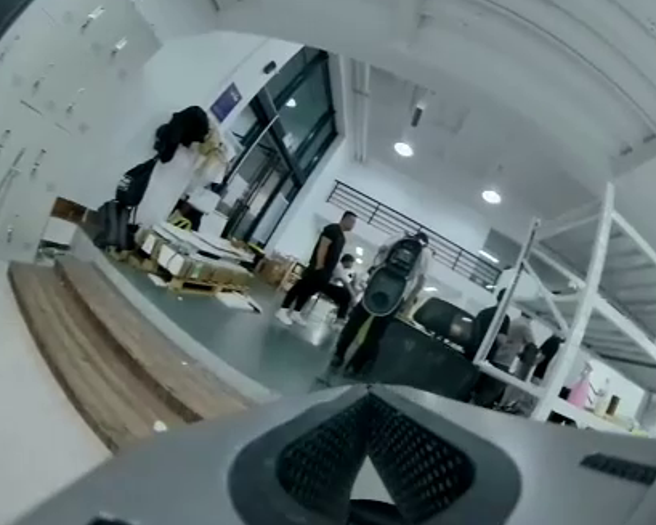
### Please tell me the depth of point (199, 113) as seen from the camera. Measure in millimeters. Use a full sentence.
The camera sees point (199, 113) at a depth of 2047 mm.

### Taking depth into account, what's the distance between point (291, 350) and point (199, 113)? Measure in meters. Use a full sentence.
The distance of point (291, 350) from point (199, 113) is about 2.421 m.

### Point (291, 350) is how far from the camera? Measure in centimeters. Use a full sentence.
In this image, the depth of point (291, 350) is roughly 210.4 cm.

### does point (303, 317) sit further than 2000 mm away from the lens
Yes

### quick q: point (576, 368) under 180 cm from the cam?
No

